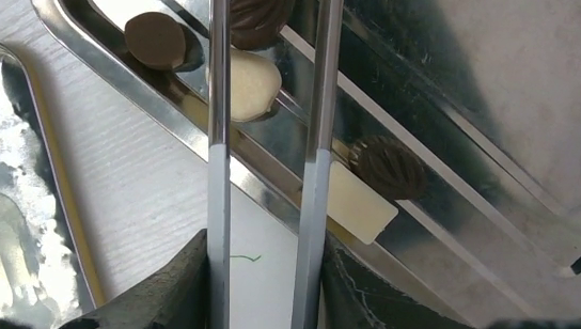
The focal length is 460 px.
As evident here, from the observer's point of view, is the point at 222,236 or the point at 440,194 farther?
the point at 440,194

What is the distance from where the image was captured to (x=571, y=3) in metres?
0.20

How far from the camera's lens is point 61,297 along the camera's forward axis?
0.22 m

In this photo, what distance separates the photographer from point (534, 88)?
20.9 centimetres

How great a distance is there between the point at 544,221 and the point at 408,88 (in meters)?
0.09

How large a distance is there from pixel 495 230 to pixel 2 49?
23.9 centimetres

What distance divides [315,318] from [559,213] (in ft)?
0.52

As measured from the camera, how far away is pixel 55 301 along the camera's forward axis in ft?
0.73

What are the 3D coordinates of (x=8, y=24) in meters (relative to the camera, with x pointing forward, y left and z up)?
(0.200, 0.125, 0.062)

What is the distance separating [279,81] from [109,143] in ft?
0.28

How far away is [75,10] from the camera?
0.19m

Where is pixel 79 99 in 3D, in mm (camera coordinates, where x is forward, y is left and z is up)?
(207, 96, 29)

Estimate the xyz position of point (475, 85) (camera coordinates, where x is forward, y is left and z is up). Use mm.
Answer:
(208, -81, 34)

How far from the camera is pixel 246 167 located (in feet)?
0.67

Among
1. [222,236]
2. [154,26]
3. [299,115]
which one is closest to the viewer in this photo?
[222,236]

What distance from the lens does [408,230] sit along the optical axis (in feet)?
0.72

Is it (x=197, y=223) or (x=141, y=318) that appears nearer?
(x=141, y=318)

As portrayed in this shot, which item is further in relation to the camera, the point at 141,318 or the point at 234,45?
the point at 234,45

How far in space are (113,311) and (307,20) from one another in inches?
6.10

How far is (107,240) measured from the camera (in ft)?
0.72

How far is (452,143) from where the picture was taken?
0.21 m

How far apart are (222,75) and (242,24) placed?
7.2 cm

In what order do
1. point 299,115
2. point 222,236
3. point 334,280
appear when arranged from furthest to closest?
point 299,115 → point 222,236 → point 334,280
